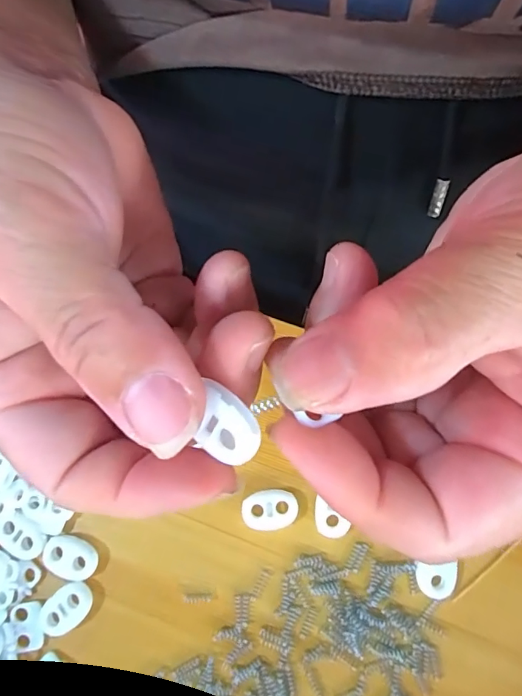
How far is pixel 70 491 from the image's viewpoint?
105mm

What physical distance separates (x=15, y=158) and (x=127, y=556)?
0.520 ft

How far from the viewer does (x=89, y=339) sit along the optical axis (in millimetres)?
91

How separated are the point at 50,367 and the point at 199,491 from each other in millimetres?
47

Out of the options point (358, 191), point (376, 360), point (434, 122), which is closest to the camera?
point (376, 360)

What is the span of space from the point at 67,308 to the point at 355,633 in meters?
0.164

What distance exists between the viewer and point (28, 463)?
106 millimetres

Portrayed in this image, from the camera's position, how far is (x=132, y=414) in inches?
3.77

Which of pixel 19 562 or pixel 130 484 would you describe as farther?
pixel 19 562

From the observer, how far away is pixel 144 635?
0.601ft

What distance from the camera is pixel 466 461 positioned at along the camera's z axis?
0.316 feet

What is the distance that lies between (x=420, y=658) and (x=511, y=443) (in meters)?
0.128

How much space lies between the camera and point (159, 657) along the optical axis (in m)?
0.181

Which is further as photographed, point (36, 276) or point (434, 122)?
point (434, 122)

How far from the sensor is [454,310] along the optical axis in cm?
8.6

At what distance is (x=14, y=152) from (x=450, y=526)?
11.7 centimetres

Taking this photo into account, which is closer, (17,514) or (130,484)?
(130,484)

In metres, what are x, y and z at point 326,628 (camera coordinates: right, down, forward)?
(0.026, 0.110, 0.179)

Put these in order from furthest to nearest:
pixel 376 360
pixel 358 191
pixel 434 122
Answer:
pixel 358 191, pixel 434 122, pixel 376 360

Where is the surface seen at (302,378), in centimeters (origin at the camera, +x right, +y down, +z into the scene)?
(0.9, 0.6, 9.7)

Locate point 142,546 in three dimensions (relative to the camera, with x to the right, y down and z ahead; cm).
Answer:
(-4.9, 8.3, 19.1)

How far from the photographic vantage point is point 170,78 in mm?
193

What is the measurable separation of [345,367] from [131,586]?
0.150 meters
